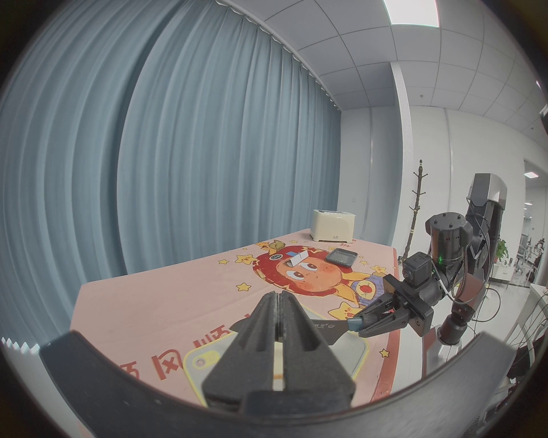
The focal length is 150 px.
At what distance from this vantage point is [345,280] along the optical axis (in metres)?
0.41

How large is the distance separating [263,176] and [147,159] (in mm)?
939

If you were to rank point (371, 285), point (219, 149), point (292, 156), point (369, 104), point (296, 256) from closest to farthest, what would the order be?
point (371, 285) → point (296, 256) → point (219, 149) → point (292, 156) → point (369, 104)

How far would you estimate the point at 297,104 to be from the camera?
1.52 m

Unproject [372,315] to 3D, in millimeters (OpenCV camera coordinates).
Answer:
(139, 138, 164)

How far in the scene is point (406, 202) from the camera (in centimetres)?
174.3

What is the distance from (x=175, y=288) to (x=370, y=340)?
444mm

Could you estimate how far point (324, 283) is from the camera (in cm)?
39.6

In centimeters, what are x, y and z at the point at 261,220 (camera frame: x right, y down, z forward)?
(-11.8, 2.3, 145.4)

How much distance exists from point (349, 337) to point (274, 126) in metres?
1.60

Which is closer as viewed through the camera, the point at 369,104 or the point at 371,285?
the point at 371,285

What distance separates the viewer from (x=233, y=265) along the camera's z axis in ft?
1.56

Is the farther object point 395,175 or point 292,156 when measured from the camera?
point 395,175

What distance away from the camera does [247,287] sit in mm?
362

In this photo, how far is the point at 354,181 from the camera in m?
2.63

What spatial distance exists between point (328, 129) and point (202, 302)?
108.69 inches

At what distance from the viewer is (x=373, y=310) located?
169 mm
